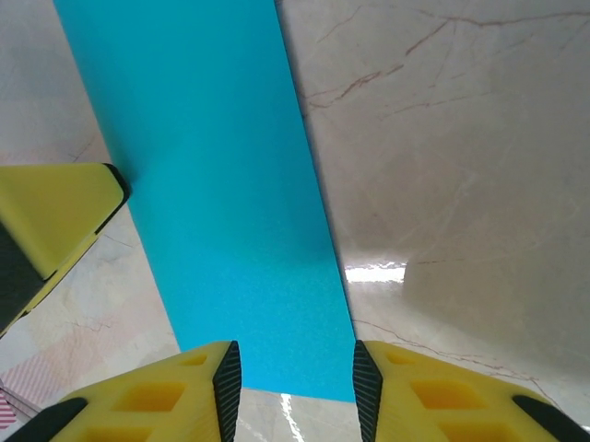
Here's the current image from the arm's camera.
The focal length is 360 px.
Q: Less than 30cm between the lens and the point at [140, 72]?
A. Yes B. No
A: A.
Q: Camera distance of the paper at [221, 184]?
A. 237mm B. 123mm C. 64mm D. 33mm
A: B.
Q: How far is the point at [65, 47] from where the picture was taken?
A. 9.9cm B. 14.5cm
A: B.
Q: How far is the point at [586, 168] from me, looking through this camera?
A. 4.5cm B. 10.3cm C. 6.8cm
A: C.
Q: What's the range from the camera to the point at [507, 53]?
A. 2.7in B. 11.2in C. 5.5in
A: A.
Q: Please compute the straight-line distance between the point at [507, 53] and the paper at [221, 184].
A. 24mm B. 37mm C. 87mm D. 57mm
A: C.
